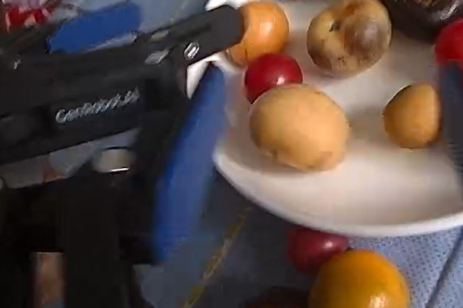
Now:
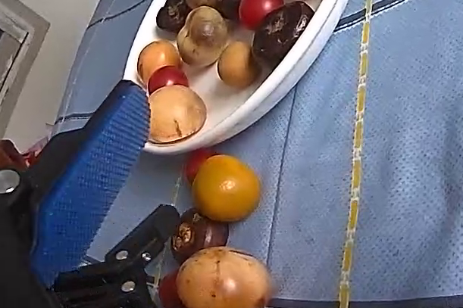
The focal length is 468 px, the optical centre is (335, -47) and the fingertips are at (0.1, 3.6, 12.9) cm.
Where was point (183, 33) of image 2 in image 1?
[325, 22]
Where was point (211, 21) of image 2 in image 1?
[376, 24]
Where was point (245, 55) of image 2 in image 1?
[437, 113]
